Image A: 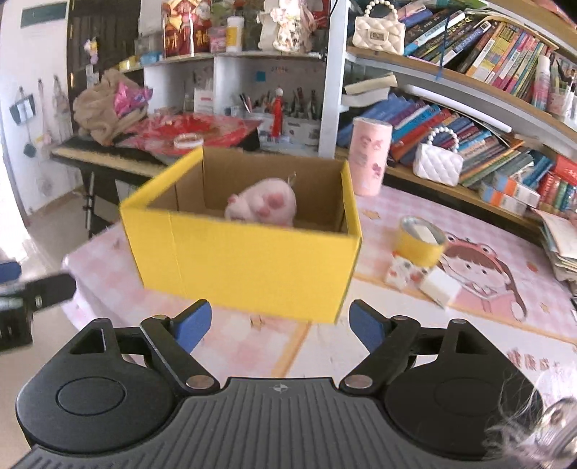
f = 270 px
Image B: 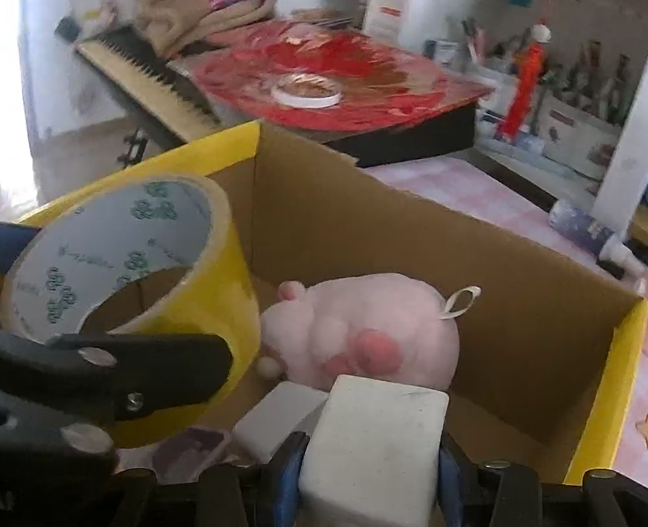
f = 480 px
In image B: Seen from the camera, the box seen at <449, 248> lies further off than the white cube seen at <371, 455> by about 11.9 cm.
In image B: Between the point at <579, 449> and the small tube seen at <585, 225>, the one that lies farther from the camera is the small tube seen at <585, 225>.
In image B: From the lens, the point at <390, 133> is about 50.6 cm away.
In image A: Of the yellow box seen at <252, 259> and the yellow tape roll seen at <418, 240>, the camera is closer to the yellow box.
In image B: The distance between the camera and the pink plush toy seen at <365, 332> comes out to 21.5 cm.
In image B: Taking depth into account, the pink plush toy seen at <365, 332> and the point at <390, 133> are 34.2 cm apart.
